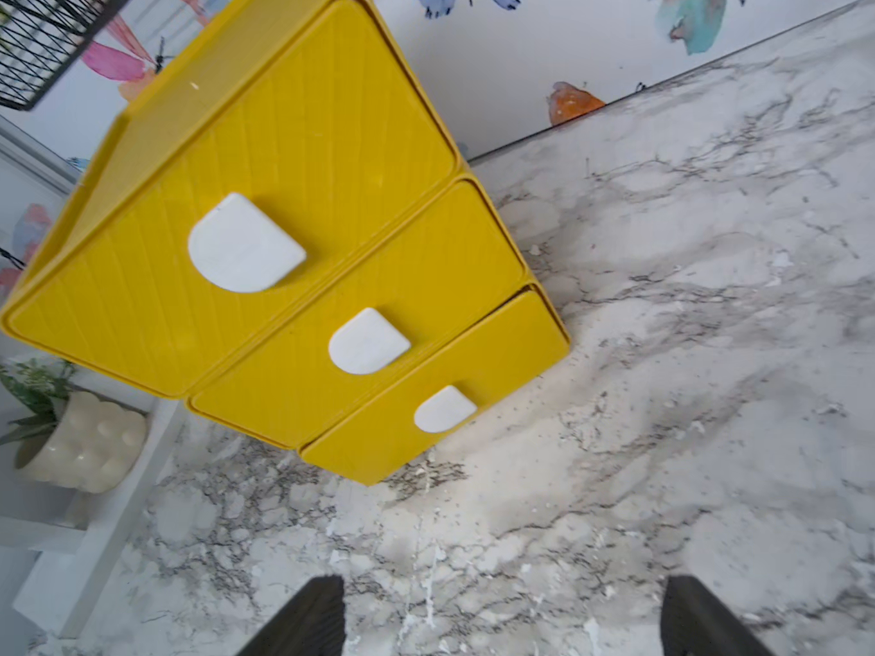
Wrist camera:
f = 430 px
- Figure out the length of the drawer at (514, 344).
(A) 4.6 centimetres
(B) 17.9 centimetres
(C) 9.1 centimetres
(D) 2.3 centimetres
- B
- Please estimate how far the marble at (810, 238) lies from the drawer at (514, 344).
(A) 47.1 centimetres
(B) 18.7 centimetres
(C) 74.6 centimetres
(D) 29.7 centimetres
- B
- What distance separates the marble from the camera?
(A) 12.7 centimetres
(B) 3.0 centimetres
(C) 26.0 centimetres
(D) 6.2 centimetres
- C
